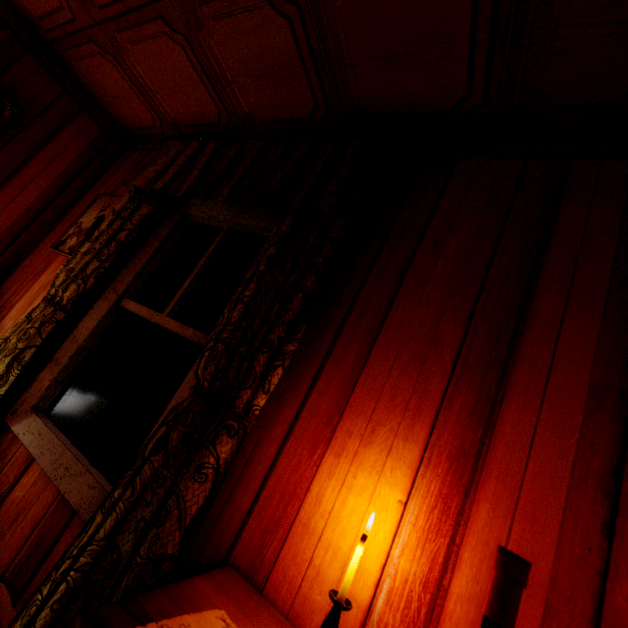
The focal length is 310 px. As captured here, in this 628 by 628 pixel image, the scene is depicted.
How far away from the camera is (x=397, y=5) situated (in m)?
1.28

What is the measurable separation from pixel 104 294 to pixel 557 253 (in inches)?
92.4

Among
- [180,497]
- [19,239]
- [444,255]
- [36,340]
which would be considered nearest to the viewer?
[180,497]

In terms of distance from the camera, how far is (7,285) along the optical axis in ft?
8.44

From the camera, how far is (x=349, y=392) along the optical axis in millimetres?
1181

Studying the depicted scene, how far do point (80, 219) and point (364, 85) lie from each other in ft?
8.24

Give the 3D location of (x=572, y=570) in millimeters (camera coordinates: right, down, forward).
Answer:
(639, 634, 776)

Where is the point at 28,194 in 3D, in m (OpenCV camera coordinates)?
(-2.44, -1.02, 2.69)

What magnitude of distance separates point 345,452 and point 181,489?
57cm

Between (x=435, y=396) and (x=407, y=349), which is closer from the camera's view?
(x=435, y=396)

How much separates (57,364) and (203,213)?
1238 mm

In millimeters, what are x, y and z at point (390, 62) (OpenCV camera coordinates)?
(358, -1184, 1477)

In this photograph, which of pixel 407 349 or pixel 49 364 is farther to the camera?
pixel 49 364

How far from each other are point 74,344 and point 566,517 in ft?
7.66

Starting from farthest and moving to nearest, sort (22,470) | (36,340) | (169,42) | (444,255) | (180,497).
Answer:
(169,42) > (36,340) > (22,470) > (444,255) > (180,497)

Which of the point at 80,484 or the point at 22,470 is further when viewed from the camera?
the point at 22,470

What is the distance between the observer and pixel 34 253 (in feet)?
8.80

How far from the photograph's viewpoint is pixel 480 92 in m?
1.41

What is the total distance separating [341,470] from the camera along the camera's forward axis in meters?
1.06

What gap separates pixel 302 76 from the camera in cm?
174

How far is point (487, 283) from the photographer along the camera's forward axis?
1203 mm

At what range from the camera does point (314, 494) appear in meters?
1.05

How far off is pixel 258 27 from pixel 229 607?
2388 mm
